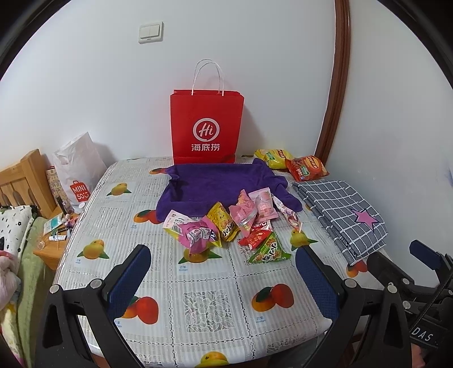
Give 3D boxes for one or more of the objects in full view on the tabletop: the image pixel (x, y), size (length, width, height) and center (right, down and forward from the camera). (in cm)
- green snack bag: [271, 250], [9.0, 3.1, 6.0], [9.0, 13.2, 31.6] cm

